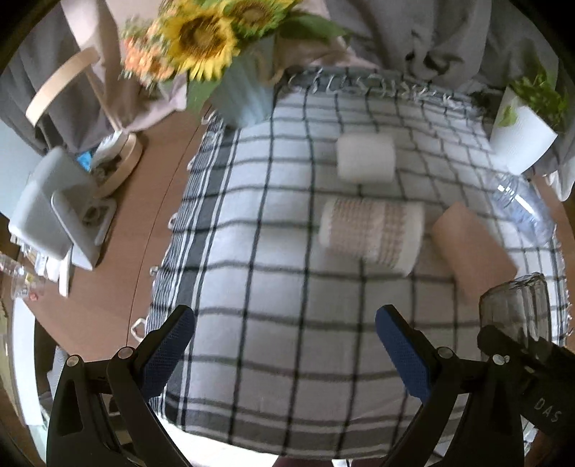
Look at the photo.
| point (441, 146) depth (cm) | 28.4 |
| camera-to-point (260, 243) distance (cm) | 25.4 |
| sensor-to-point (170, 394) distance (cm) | 19.0 |
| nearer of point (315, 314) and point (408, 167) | point (315, 314) |
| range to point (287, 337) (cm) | 20.9 |
